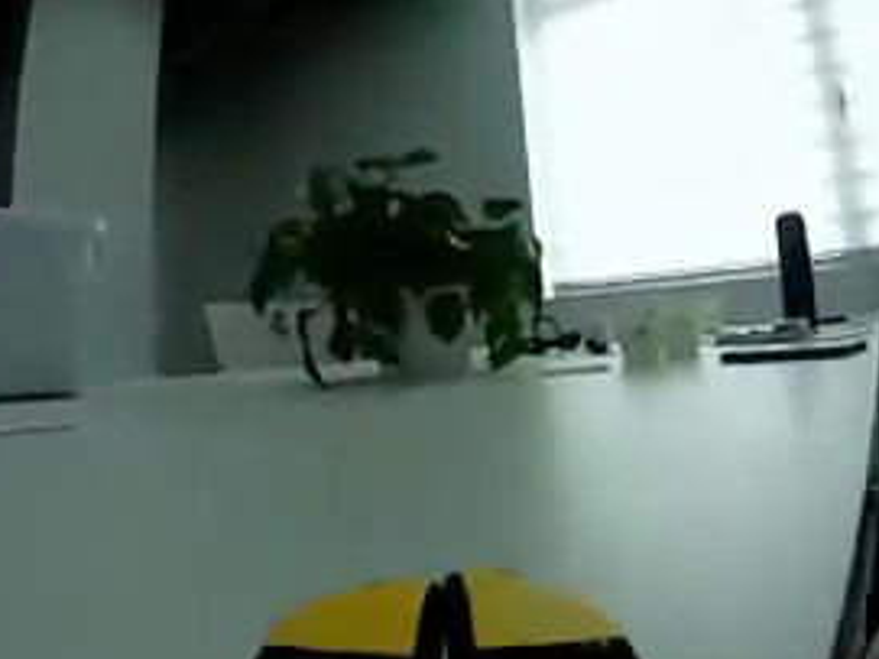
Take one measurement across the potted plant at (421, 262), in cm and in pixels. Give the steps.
Physical span: about 40.6 cm
Edge pixels: (255, 278), (540, 252)
Span in pixels = sqrt((540 - 255)^2 + (278 - 252)^2) = 286 px
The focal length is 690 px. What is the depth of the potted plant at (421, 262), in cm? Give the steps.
Depth = focal length * physical span / span in pixels = 690 * 40.6 / 286 = 98.0 cm
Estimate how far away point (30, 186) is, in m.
2.48
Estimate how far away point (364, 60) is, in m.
3.00
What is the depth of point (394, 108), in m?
2.89
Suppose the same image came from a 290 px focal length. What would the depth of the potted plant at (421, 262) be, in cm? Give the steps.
Depth = focal length * physical span / span in pixels = 290 * 40.6 / 286 = 41.2 cm
